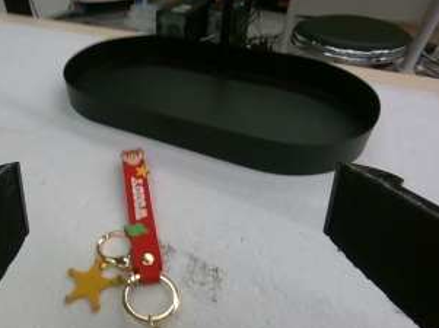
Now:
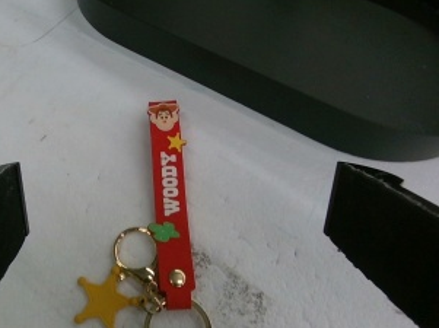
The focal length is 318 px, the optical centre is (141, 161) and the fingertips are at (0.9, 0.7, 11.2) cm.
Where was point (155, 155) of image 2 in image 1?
[127, 180]
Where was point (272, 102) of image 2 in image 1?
[210, 143]
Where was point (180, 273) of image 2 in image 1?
[150, 255]
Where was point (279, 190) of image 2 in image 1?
[224, 200]
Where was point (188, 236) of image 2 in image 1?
[155, 233]
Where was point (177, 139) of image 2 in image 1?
[142, 169]
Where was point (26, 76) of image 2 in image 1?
[32, 147]
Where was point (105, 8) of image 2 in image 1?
[87, 97]
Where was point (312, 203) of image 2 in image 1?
[250, 206]
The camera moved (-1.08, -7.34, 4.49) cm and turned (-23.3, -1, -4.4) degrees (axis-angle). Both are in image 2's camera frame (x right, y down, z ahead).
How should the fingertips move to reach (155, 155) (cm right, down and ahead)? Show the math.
In image 1: (127, 180)
Lens distortion: small
Without the rotation = (127, 180) rotated by (23.3, 1, 4.4) degrees = (136, 45)
Parallax in y = 45 - 155 = -110 px
Pixels from centre = 45 - 161 = -116 px
Depth = (focal length * move down - pixels from centre * move ahead) / parallax = (318 * (-7.34) - (-116) * 4.49) / (-110) = (-2334.12 - (-520.84)) / (-110) = -1813.28 / (-110) = 16.5 cm
Right of the camera = (x - centre x) * depth / focal length = (155 - 141) * 16.5 / 318 = 0.7 cm
Down from the camera = (y - centre y) * depth / focal length = (155 - 161) * 16.5 / 318 = -0.3 cm
From the fingertips = (right, down, depth) - fingertips = (0.7, -0.3, 16.5) - (0.9, 0.7, 11.2) = (-0.2, -1.0, 5.3) cm
Between the fingers? no
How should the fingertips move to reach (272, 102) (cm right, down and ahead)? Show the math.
In image 1: (210, 143)
Lens distortion: small
Without the rotation = (210, 143) rotated by (23.3, 1, 4.4) degrees = (231, 9)
Parallax in y = 9 - 102 = -93 px
Pixels from centre = 9 - 161 = -152 px
Depth = (focal length * move down - pixels from centre * move ahead) / parallax = (318 * (-7.34) - (-152) * 4.49) / (-93) = (-2334.12 - (-682.48)) / (-93) = -1651.64 / (-93) = 17.8 cm
Right of the camera = (x - centre x) * depth / focal length = (272 - 141) * 17.8 / 318 = 7.3 cm
Down from the camera = (y - centre y) * depth / focal length = (102 - 161) * 17.8 / 318 = -3.3 cm
From the fingertips = (right, down, depth) - fingertips = (7.3, -3.3, 17.8) - (0.9, 0.7, 11.2) = (6.4, -4.0, 6.6) cm
Between the fingers? no
